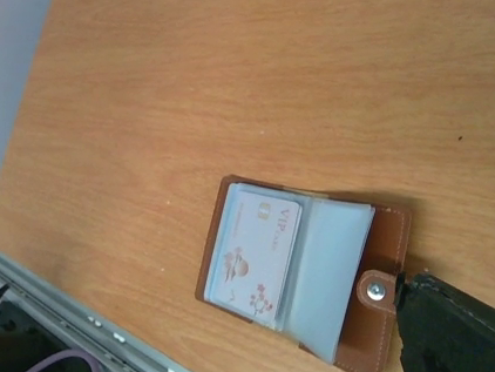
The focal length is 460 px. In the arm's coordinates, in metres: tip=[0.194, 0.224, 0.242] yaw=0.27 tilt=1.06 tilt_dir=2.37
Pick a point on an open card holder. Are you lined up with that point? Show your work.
Open card holder: at (300, 272)
Going straight down, the gripper lands at: (465, 317)
Error right in the image ≈ -0.092 m
Error up in the image ≈ 0.031 m
Image right, in the arm's axes = (cos(yaw), sin(yaw)) = (cos(0.27), sin(0.27)) = (0.964, 0.267)
Image up, in the arm's axes = (-sin(yaw), cos(yaw)) = (-0.267, 0.964)
Move = error right * image right + error up * image up = -0.092 * (0.964, 0.267) + 0.031 * (-0.267, 0.964) = (-0.097, 0.005) m
Target = tip + move = (0.194, 0.224) + (-0.097, 0.005) = (0.097, 0.229) m
Distance to move = sqrt((-0.097)^2 + 0.005^2) = 0.097 m
Lined up (within 0.02 m)? 0.097 >= 0.02, so no
